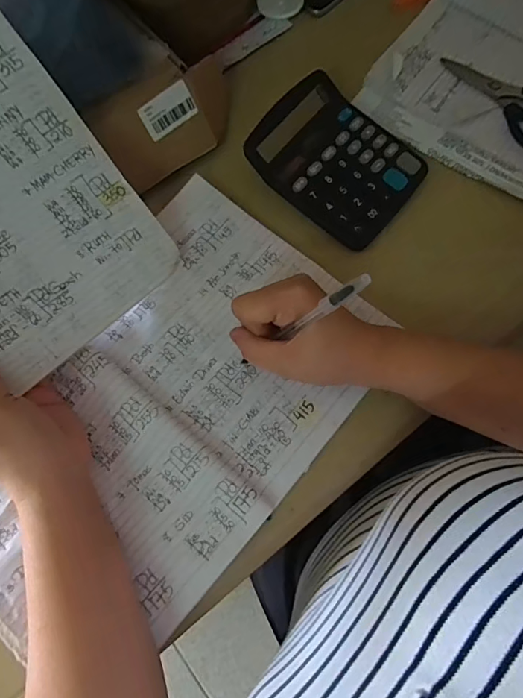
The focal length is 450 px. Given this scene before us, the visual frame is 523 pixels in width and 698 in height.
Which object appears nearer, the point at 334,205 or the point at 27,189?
the point at 27,189

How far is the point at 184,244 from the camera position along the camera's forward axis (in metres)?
0.417

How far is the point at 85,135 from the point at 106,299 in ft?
0.421

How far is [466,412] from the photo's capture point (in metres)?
0.342

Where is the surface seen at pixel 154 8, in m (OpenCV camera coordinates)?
(-0.093, -0.294, 0.393)

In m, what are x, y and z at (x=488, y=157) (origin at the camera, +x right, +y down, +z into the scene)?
(0.217, -0.183, 0.434)

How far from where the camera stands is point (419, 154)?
430 millimetres

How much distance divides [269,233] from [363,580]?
0.954 feet

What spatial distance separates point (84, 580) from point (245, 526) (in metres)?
0.113

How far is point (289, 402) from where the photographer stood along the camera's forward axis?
375mm

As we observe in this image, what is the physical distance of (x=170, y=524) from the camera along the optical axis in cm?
34.6

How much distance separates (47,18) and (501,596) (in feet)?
1.485

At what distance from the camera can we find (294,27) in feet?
1.607

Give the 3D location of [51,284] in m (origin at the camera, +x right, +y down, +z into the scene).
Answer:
(-0.167, -0.051, 0.361)

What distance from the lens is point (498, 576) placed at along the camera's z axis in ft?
0.631

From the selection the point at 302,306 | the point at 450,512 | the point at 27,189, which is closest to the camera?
the point at 450,512

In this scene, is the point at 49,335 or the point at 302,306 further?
the point at 49,335

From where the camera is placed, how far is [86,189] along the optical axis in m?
0.366

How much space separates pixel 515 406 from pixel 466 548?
0.479ft

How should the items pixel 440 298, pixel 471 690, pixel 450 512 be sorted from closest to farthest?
pixel 471 690
pixel 450 512
pixel 440 298

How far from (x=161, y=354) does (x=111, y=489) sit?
11.5 centimetres

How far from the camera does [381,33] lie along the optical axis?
1.579 feet

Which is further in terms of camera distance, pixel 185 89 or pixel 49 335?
pixel 185 89
